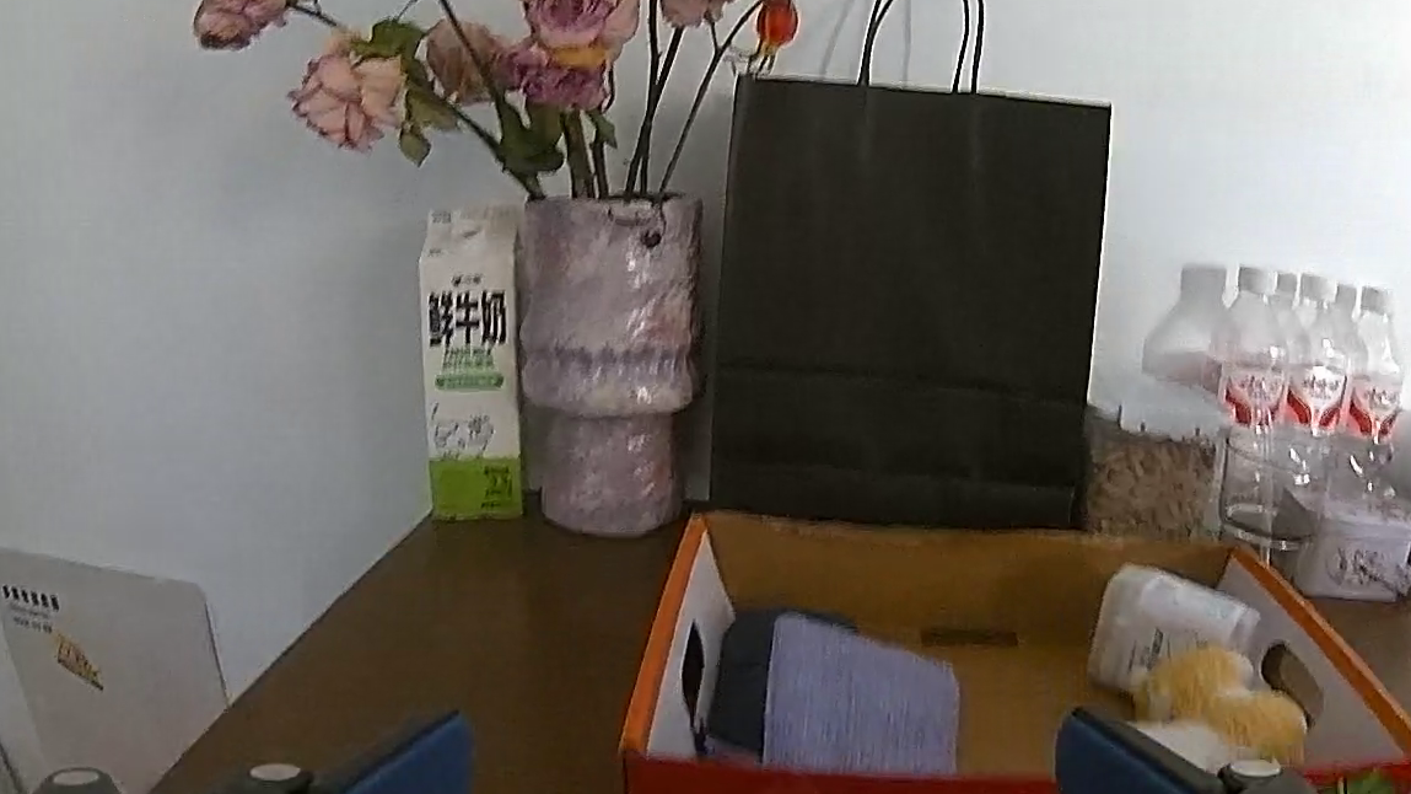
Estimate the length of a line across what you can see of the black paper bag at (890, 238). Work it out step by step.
Physical size ≈ 24.8 cm
Endpoints: (725, 225), (1099, 255)
Size in the image = √((1099 − 725)² + (255 − 225)²) = 375 px
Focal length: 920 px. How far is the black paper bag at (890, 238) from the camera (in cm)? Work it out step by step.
Distance = focal length × physical size ÷ size in the image = 920 × 24.8 ÷ 375 = 60.8 cm
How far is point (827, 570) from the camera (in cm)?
52.3
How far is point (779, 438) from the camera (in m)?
0.631
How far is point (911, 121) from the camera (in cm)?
56.5
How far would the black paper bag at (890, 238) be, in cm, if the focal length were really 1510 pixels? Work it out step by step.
Distance = focal length × physical size ÷ size in the image = 1510 × 24.8 ÷ 375 = 99.9 cm
